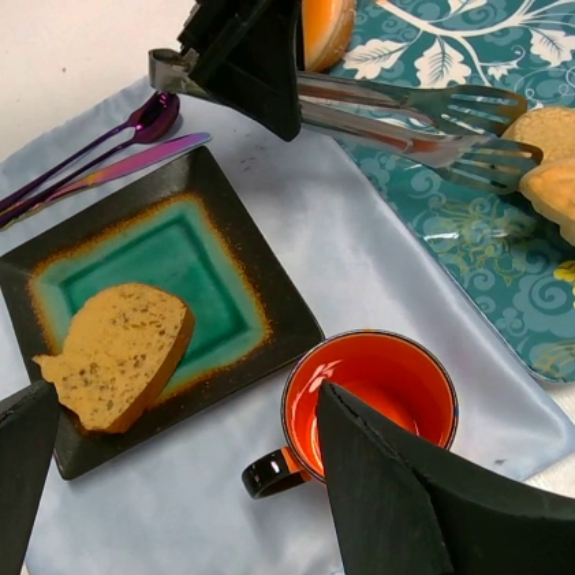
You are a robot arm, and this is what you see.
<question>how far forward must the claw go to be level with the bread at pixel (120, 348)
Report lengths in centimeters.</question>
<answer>15.2 cm ahead.</answer>
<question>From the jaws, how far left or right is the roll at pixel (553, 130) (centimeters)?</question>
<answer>Something like 23.6 cm to the right.</answer>
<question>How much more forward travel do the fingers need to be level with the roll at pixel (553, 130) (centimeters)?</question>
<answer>Around 25.2 cm forward.</answer>
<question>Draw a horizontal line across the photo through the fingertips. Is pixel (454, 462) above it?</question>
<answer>No.</answer>
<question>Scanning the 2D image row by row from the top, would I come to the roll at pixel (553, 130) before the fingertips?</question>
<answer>Yes.</answer>
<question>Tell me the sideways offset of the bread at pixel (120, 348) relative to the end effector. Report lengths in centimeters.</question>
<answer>Roughly 5.8 cm to the left for the bread at pixel (120, 348).</answer>
